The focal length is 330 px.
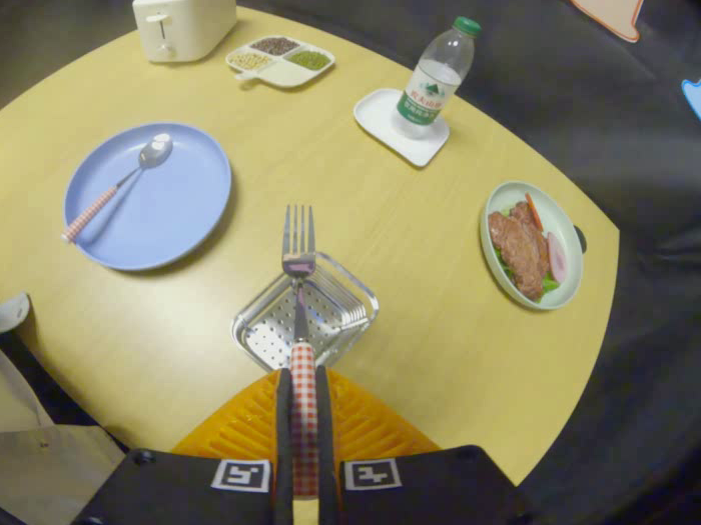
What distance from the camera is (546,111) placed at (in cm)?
46.7

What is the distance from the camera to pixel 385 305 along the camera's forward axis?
0.361 meters

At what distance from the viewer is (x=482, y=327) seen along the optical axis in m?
0.379

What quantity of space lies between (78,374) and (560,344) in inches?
24.48

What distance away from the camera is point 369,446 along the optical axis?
3.53 inches

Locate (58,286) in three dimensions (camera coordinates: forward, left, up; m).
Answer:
(0.268, 0.334, -0.040)

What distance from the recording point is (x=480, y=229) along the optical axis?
41.9 centimetres

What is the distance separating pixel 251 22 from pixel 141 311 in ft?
2.189

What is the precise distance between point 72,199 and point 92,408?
0.281m

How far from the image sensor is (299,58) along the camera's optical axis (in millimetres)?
443

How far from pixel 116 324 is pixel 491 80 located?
0.727 m

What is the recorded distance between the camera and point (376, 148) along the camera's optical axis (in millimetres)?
425

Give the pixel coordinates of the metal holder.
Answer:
(305,321)

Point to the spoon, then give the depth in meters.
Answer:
(118, 189), 0.303 meters

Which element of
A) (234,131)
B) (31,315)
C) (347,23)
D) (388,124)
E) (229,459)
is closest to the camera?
(229,459)

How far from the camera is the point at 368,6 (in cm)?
45.8

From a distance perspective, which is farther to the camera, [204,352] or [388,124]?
[388,124]

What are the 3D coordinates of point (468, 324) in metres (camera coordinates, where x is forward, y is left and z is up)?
(0.376, -0.144, -0.087)

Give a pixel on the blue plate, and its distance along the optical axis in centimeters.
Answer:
(180, 221), 32.3 centimeters

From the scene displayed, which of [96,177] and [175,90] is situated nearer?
[96,177]
